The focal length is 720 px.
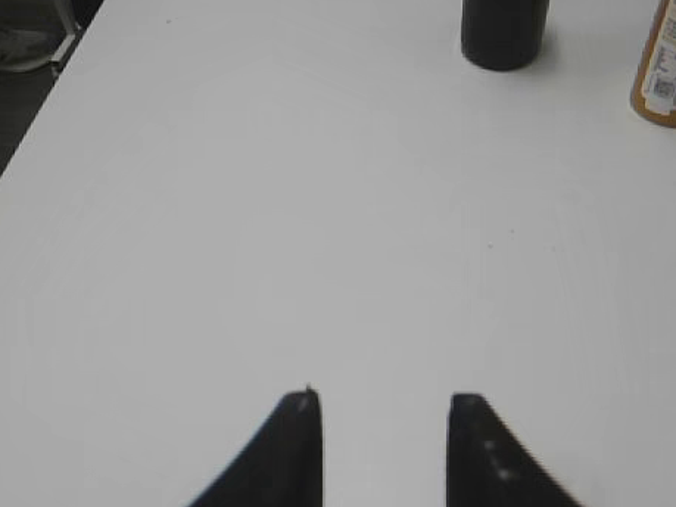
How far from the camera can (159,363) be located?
38.0 cm

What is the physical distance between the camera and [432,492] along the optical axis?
326 mm

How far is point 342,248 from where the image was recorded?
1.381ft

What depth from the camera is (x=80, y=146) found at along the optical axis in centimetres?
49.1

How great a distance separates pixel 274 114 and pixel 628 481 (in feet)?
1.04

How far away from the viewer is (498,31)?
0.49 meters

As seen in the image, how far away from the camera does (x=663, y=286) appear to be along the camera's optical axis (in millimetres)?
389

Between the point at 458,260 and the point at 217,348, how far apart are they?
14.2cm

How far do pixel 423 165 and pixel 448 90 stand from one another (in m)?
0.08

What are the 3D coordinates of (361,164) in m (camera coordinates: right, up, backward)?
(0.015, 0.057, -0.464)

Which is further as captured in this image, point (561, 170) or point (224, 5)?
point (224, 5)

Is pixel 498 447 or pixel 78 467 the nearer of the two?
pixel 498 447

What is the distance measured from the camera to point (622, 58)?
1.698 feet

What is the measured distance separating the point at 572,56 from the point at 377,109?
0.496 feet

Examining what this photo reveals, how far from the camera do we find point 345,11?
57.7 centimetres

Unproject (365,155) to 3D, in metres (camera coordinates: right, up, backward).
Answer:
(0.018, 0.064, -0.469)

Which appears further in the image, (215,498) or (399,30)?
(399,30)

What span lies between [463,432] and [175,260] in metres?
0.34

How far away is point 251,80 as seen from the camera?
52.6 cm

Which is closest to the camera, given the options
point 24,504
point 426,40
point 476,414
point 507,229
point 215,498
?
point 215,498

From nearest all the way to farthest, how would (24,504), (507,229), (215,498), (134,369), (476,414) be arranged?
(215,498) → (476,414) → (24,504) → (134,369) → (507,229)

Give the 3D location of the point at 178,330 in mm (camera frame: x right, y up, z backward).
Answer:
(-85, -41, -392)

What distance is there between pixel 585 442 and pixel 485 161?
19.3 cm
